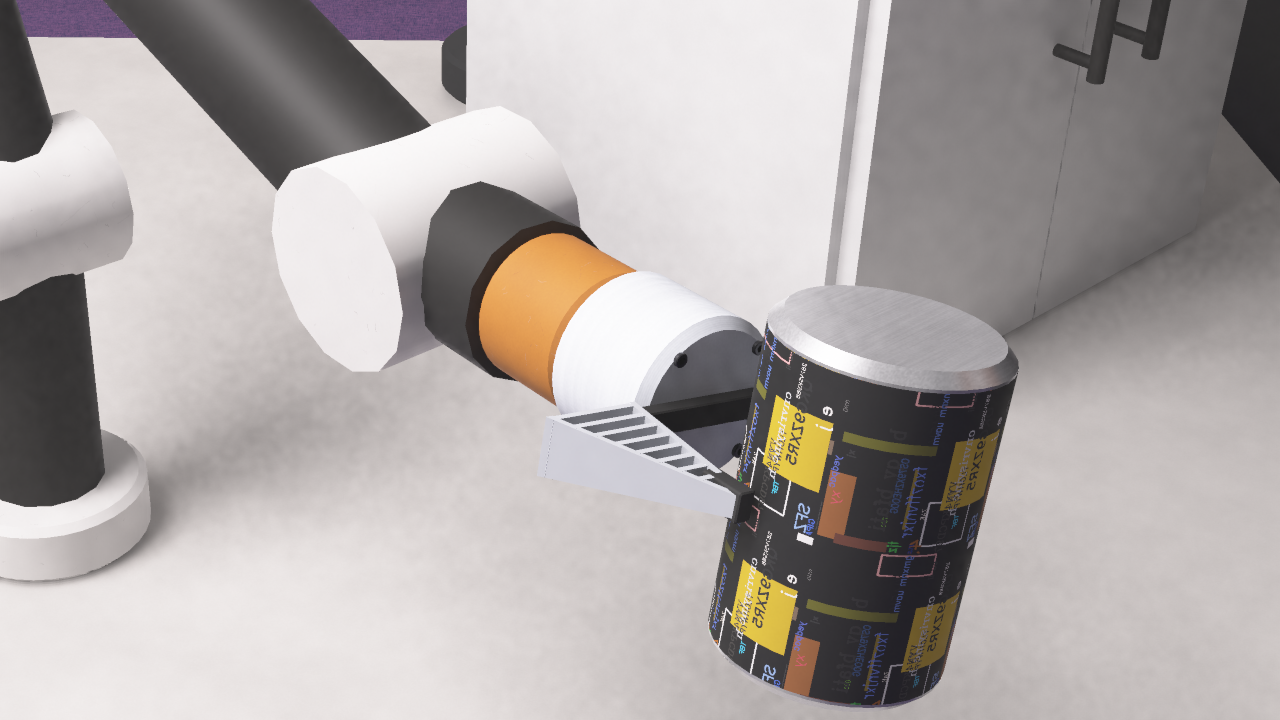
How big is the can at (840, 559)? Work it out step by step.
True size ≈ 12.6 cm
Opposite edges: (805, 704), (905, 293)
Apparent size = √((905 - 805)² + (704 - 293)²) = 423 px
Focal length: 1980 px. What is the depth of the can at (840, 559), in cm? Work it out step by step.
Distance = focal length · true size / apparent size = 1980 · 12.6 / 423 = 59.0 cm
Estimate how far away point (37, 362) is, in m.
0.991
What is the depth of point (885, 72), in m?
1.080
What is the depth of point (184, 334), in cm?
125.5
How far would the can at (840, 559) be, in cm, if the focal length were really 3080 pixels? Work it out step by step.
Distance = focal length · true size / apparent size = 3080 · 12.6 / 423 = 91.7 cm
